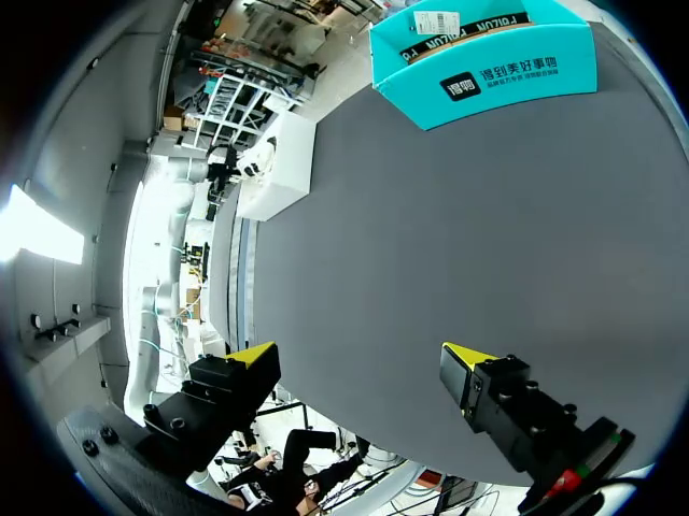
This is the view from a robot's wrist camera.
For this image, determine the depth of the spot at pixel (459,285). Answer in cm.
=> ~34 cm
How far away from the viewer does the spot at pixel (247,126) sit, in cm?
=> ~348 cm
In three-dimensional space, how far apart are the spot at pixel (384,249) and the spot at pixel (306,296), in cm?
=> ~31 cm
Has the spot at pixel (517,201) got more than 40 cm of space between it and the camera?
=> nope
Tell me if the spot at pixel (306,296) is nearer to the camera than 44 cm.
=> nope
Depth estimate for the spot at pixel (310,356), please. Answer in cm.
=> ~61 cm
